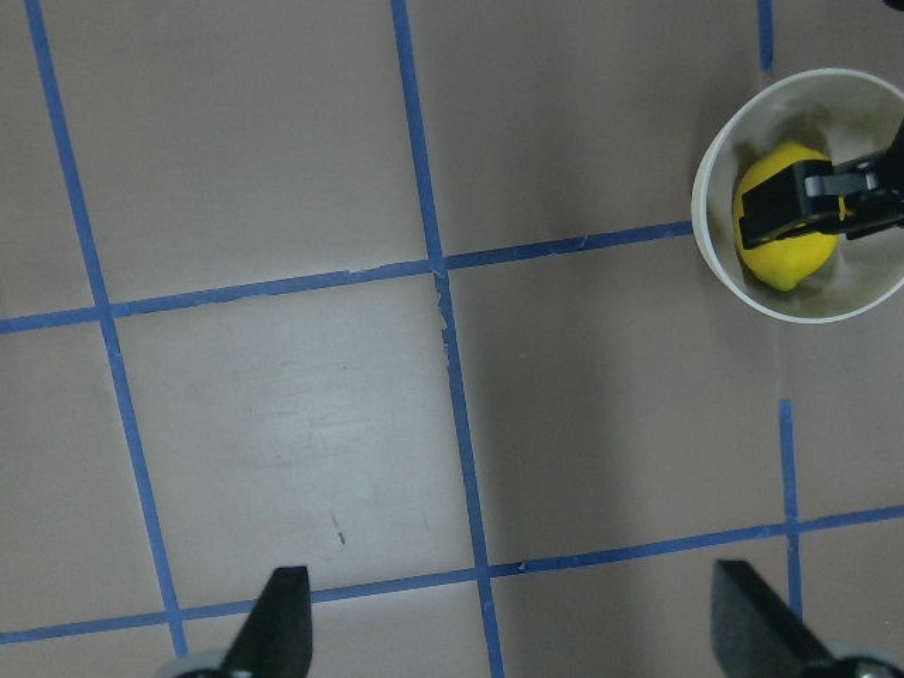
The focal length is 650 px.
**Question:** If I wanted my jaws lined up with the lemon at (x=780, y=262), how far would I slide sideways?
**Answer:** Estimate: 19.2 cm to the right.

**Question:** How far to go forward till I'm level with the lemon at (x=780, y=262)?
**Answer:** The lemon at (x=780, y=262) is 26.7 cm ahead.

